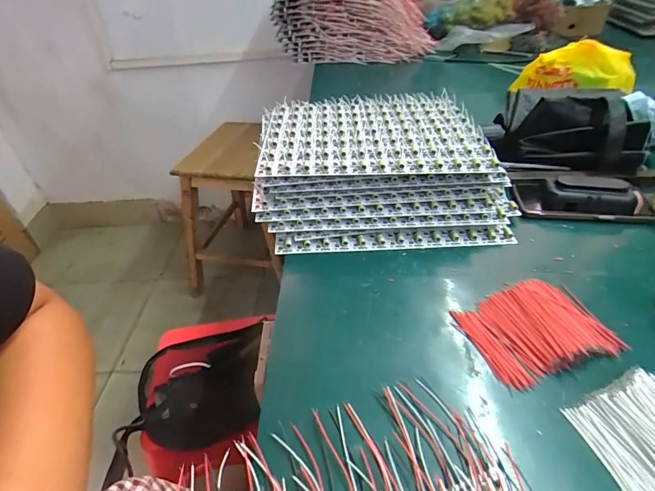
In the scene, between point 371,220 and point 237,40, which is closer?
point 371,220

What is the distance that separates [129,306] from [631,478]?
1413 mm

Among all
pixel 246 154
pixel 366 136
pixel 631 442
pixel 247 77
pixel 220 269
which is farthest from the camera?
pixel 220 269

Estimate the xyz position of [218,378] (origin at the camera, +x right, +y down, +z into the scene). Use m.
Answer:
(-0.180, 0.221, 0.651)

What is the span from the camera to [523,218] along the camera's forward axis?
500 mm

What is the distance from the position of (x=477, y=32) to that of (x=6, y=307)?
1089mm

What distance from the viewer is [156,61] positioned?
1.397 meters

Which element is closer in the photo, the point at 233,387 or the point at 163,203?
the point at 233,387

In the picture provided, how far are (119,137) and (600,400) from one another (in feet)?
5.901

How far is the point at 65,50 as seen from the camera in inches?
55.00

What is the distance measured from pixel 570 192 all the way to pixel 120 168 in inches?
67.28

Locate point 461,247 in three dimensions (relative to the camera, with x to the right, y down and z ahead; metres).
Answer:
(0.162, 0.002, 0.474)

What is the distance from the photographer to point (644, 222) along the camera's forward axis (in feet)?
1.583

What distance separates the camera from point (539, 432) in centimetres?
29.7

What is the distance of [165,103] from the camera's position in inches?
59.79

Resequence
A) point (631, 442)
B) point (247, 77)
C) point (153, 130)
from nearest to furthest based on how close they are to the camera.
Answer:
point (631, 442)
point (247, 77)
point (153, 130)

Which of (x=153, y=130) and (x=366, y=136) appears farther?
(x=153, y=130)

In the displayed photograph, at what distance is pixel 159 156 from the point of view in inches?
65.76

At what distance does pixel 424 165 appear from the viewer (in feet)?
1.540

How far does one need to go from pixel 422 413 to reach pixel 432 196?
267 mm

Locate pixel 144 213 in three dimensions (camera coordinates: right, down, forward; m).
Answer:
(-0.783, -0.138, 1.680)

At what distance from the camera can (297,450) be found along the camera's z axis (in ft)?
0.940

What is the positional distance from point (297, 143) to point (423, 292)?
0.258 metres
